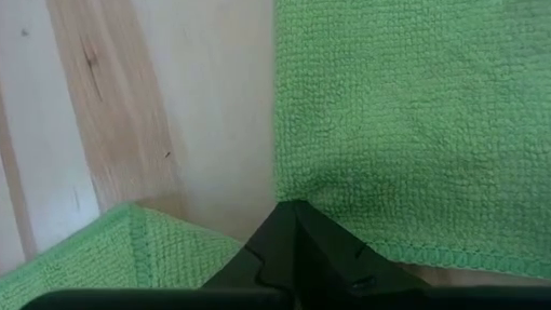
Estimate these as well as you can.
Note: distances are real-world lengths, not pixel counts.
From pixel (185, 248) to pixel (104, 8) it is 8.4 centimeters.
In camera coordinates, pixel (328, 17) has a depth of 10.1 centimeters.
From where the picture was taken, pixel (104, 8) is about 11.4 centimeters away.
